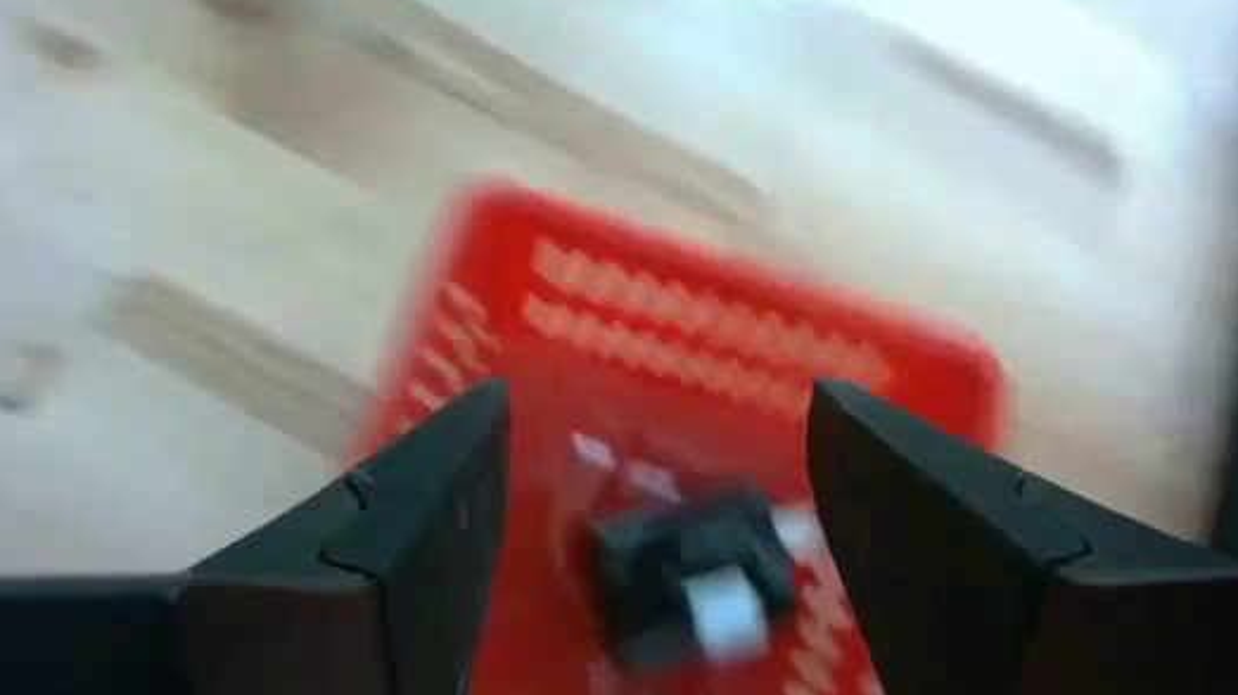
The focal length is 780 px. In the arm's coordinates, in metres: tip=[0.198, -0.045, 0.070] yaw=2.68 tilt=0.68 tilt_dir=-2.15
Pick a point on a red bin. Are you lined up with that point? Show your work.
Red bin: at (653, 435)
Spot straight below the gripper: (610, 469)
Gap right in the image ≈ 0.011 m
Gap up in the image ≈ 0.009 m
Image right, in the arm's axes = (cos(yaw), sin(yaw)) = (cos(2.68), sin(2.68)) = (-0.895, 0.445)
Image up, in the arm's axes = (-sin(yaw), cos(yaw)) = (-0.445, -0.895)
Move = gap right × image right + gap up × image up = 0.011 × (-0.895, 0.445) + 0.009 × (-0.445, -0.895) = (-0.014, -0.003) m
New position = tip + move = (0.198, -0.045) + (-0.014, -0.003) = (0.184, -0.048) m
Distance to move = √((-0.014)² + (-0.003)²) = 0.014 m
Lined up (within 0.02 m)? 0.014 < 0.02, so yes
